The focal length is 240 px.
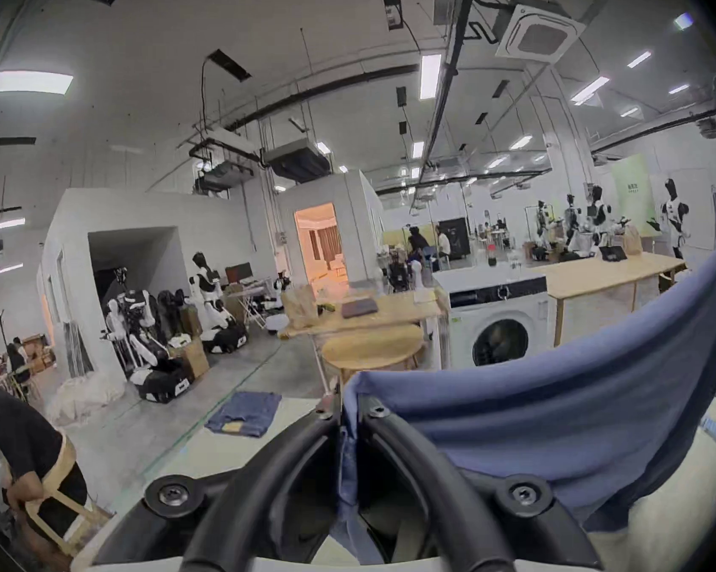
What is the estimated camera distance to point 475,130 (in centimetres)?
730.6

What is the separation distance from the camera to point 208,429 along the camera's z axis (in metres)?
0.708

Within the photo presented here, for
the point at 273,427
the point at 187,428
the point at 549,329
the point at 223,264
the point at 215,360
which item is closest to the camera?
the point at 273,427

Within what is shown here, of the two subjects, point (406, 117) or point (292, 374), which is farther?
point (406, 117)

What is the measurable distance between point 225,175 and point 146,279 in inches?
116.10

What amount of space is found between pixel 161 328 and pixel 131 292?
2.132 meters

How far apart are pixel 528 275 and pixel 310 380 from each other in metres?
1.963

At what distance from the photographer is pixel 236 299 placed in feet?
13.352

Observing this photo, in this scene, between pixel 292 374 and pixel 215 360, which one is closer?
pixel 292 374

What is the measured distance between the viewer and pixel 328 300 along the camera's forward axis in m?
1.758

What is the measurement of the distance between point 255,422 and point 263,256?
5.547 metres

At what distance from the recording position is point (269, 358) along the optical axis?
2.761 metres

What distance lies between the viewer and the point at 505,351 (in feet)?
3.933

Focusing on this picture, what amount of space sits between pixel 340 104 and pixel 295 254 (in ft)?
14.781

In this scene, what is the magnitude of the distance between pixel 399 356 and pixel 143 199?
15.621 feet

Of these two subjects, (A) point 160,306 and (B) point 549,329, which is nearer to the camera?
(B) point 549,329

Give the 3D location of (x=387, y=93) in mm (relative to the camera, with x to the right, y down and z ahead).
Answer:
(886, -5328, 5289)

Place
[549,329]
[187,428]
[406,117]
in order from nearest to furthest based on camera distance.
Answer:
[549,329]
[187,428]
[406,117]

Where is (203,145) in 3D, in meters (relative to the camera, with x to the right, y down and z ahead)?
(-2.687, -2.523, 3.231)

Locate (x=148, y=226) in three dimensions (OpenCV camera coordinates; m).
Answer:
(-3.679, -1.080, 3.107)

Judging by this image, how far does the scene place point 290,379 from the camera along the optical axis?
2.204 m

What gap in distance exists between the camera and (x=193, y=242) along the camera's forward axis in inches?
162.35

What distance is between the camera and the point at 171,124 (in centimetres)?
377.3
